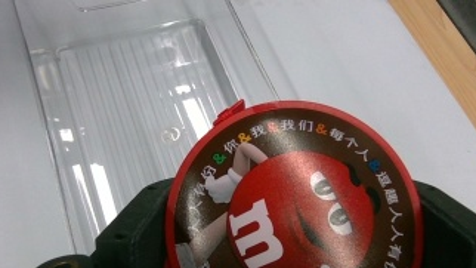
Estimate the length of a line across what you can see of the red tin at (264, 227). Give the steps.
Real size ≈ 6.5 cm
Edge pixels: (166, 227), (420, 227)
Size in pixels = 420 - 166 = 254 px
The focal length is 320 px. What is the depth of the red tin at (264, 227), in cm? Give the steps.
Depth = focal length × real size / size in pixels = 320 × 6.5 / 254 = 8.2 cm
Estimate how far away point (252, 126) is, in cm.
8.4
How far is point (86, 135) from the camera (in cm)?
28.2
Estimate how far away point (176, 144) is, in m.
0.292
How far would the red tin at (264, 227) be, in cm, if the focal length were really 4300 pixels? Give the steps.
Depth = focal length × real size / size in pixels = 4300 × 6.5 / 254 = 110.0 cm
